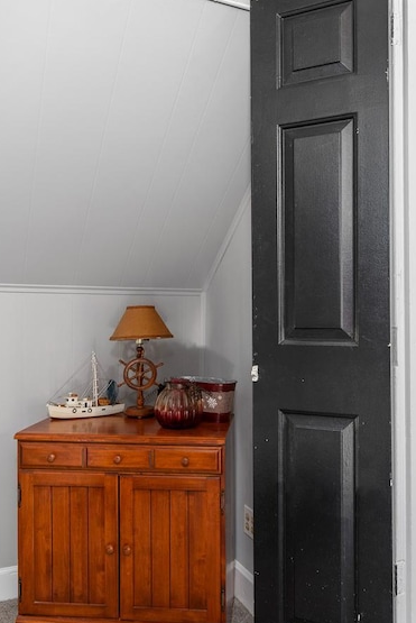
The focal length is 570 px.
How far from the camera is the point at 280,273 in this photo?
63.8 inches

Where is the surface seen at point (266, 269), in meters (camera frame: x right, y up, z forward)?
(0.17, 0.12, 1.65)

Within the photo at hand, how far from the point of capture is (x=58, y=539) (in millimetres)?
2097

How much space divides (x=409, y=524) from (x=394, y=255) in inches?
27.8

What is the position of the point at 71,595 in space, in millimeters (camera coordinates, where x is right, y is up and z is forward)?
(-491, -1022, 2093)

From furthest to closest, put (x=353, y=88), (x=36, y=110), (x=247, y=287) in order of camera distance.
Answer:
(x=247, y=287) > (x=36, y=110) > (x=353, y=88)

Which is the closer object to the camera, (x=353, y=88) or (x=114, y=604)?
(x=353, y=88)

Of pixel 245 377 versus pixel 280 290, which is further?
pixel 245 377

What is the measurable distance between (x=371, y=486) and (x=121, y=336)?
123 cm

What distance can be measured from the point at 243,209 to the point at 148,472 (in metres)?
1.12

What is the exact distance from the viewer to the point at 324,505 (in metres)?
1.56

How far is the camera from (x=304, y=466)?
1592mm

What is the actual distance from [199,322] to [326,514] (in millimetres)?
1411

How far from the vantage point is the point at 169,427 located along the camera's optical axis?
2.17 metres

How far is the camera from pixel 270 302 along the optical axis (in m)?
1.64

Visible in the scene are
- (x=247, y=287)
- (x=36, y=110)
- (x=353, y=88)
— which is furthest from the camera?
(x=247, y=287)

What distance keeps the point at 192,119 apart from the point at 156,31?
1.13ft

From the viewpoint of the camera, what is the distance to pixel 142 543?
2.07 meters

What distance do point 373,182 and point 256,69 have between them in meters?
0.51

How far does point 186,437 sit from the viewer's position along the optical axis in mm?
2037

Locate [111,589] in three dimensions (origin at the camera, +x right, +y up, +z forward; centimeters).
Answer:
(-34, -99, 207)

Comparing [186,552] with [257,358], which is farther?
[186,552]

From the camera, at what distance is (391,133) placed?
57.7 inches
